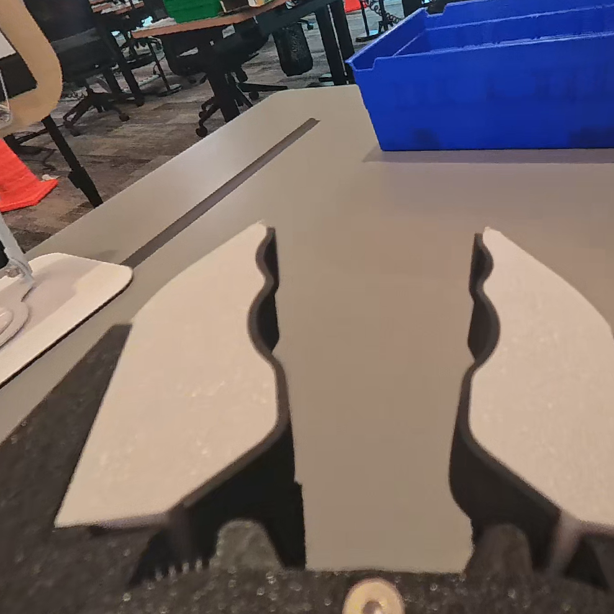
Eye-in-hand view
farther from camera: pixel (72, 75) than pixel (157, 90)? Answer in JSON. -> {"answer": false}
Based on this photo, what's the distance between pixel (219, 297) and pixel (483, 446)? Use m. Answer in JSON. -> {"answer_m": 0.057}
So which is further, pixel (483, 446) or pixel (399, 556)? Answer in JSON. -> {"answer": "pixel (399, 556)"}
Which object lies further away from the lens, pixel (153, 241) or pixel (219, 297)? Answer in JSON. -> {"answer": "pixel (153, 241)"}
